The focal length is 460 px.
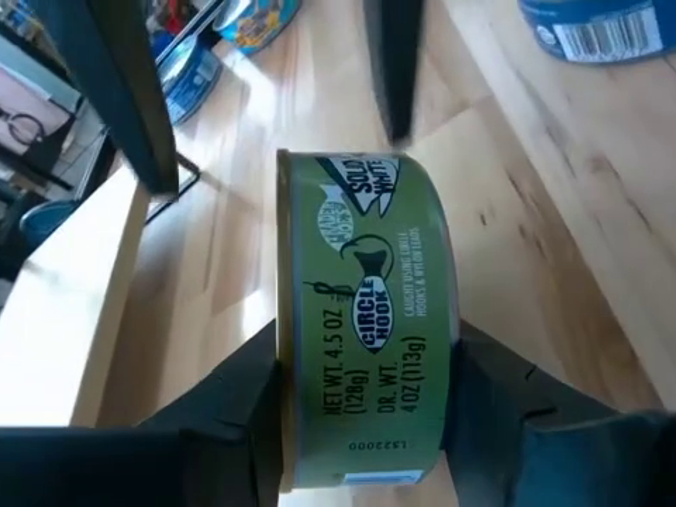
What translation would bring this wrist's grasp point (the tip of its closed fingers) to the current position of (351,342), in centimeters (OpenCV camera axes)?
(-0.3, -0.4, -2.9)

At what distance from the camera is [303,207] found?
8.7 centimetres

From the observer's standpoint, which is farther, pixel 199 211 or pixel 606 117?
pixel 199 211

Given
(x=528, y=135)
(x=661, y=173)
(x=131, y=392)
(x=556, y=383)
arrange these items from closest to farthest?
(x=556, y=383), (x=661, y=173), (x=528, y=135), (x=131, y=392)

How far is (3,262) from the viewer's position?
9.330ft

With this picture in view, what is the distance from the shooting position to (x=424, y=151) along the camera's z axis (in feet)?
0.640

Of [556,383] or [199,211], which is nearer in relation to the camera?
[556,383]

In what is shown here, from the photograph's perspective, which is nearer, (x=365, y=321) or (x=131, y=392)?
(x=365, y=321)

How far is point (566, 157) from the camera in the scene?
150mm

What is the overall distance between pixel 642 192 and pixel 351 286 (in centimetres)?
9.7

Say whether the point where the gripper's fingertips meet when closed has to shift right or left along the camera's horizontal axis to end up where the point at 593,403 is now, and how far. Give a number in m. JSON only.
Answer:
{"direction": "right", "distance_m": 0.031}

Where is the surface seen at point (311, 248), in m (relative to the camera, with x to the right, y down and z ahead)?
(-0.005, -0.001, 0.084)

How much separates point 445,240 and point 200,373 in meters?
0.173

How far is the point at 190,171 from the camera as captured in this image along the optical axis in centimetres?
34.1

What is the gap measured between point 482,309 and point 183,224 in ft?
0.791

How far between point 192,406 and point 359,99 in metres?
0.216

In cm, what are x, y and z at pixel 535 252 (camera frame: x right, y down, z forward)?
(6.0, 0.0, 14.1)

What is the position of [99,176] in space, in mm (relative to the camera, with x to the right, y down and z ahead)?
(-287, -92, 532)

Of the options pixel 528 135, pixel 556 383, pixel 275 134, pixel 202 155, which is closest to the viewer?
pixel 556 383

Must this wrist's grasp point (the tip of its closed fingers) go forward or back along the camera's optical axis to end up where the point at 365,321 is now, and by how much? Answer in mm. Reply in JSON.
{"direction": "back", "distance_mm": 28}

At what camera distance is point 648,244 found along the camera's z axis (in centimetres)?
12.2

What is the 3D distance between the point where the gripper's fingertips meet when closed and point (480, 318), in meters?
0.050

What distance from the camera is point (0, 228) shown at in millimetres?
2971

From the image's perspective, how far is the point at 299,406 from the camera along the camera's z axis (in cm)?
8.1

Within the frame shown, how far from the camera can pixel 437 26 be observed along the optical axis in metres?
0.234

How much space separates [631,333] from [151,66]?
5.34 inches
